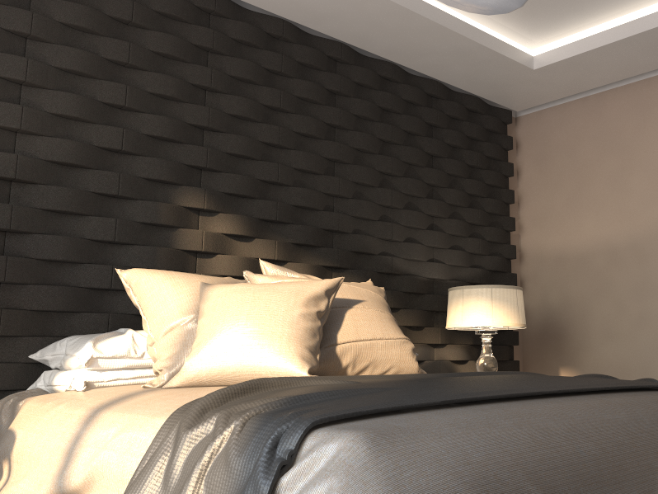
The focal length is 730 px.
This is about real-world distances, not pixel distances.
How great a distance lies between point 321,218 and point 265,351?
1693mm

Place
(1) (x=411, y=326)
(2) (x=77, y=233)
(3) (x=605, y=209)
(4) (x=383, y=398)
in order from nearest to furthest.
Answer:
(4) (x=383, y=398) → (2) (x=77, y=233) → (1) (x=411, y=326) → (3) (x=605, y=209)

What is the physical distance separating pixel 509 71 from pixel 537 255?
1345 mm

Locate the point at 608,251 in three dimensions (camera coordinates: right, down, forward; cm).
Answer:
(182, 3, 456)

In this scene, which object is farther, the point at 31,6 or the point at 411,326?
the point at 411,326

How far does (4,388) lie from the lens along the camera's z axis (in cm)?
291

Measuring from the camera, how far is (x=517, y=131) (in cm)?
528

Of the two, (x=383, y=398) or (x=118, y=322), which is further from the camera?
(x=118, y=322)

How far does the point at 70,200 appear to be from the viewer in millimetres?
3119

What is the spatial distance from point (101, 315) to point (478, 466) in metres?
2.17

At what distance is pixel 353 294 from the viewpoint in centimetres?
280

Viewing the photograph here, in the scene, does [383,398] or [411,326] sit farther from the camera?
[411,326]

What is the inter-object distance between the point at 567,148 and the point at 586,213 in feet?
1.65

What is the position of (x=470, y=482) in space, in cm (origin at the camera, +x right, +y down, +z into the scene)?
(25, 42, 130)

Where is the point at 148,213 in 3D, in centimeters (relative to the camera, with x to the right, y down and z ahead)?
(-78, -15, 333)

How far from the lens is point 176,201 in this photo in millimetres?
3441

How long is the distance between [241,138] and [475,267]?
1884 mm

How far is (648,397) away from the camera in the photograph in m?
2.03

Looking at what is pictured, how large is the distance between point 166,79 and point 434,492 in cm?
266

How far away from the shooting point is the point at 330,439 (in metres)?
1.37

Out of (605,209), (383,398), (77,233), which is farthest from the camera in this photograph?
(605,209)

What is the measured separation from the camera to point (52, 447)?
2249 millimetres

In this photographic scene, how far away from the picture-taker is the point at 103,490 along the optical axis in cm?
199
